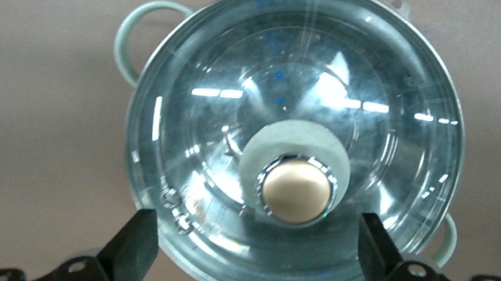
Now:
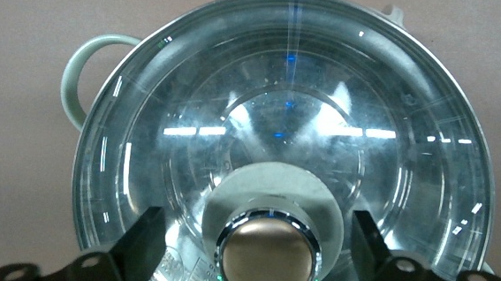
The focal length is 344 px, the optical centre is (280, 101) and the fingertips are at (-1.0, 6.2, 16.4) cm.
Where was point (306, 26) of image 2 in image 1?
[322, 10]
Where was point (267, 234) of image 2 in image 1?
[296, 171]
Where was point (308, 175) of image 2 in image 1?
[328, 132]
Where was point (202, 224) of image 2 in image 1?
[239, 165]
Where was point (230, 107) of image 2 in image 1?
[247, 74]
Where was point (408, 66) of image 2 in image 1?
[408, 52]
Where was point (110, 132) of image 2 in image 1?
[154, 92]
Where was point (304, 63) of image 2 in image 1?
[314, 39]
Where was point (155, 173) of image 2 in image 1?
[181, 127]
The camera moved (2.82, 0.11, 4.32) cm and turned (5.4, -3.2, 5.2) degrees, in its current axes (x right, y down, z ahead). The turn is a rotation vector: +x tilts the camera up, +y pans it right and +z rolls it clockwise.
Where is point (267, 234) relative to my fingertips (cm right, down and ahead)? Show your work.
Same point in image 1: (296, 171)
Lens distortion: small
Corrected for the turn = (296, 171) rotated by (-5.4, 3.2, -5.2) degrees = (324, 203)
Disparity in x = 324 − 267 = 57 px
Pixels from centre = 324 − 280 = 44 px
Depth = (focal length × move right − pixels from centre × move ahead) / disparity = (344 × 2.82 − 44 × 4.32) / 57 = (970.08 − 190.08) / 57 = 780 / 57 = 13.7 cm
Right of the camera = (x − centre x) × depth / focal length = (267 − 280) × 13.7 / 344 = -0.5 cm
Down from the camera = (y − centre y) × depth / focal length = (234 − 101) × 13.7 / 344 = 5.3 cm
Offset = (right, down, depth) − fingertips = (-0.5, 5.3, 13.7) − (-1.0, 6.2, 16.4) = (0.5, -0.9, -2.7) cm
If I closed now, would that point be between the fingertips? maybe
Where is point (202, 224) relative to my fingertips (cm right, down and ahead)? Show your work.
Same point in image 1: (239, 165)
Lens distortion: small
Corrected for the turn = (239, 165) rotated by (-5.4, 3.2, -5.2) degrees = (265, 202)
Disparity in x = 265 − 202 = 63 px
Pixels from centre = 265 − 280 = -15 px
Depth = (focal length × move right − pixels from centre × move ahead) / disparity = (344 × 2.82 − (-15) × 4.32) / 63 = (970.08 − (-64.8)) / 63 = 1034.88 / 63 = 16.4 cm
Right of the camera = (x − centre x) × depth / focal length = (202 − 280) × 16.4 / 344 = -3.7 cm
Down from the camera = (y − centre y) × depth / focal length = (224 − 101) × 16.4 / 344 = 5.9 cm
Offset = (right, down, depth) − fingertips = (-3.7, 5.9, 16.4) − (-1.0, 6.2, 16.4) = (-2.7, -0.3, 0.0) cm
If I closed now, would that point be between the fingertips? maybe
